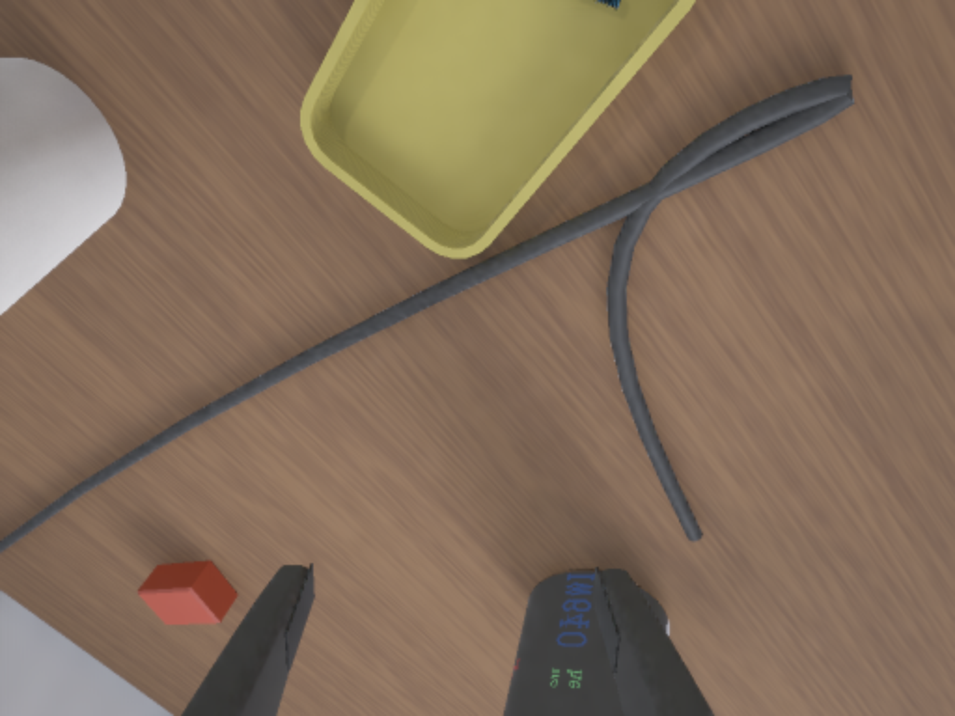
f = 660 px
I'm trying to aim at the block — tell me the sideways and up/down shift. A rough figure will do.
Left by 149 mm; down by 134 mm.
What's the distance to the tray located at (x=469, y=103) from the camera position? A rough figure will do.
Around 197 mm.
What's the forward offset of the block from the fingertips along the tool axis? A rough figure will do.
Around 179 mm.
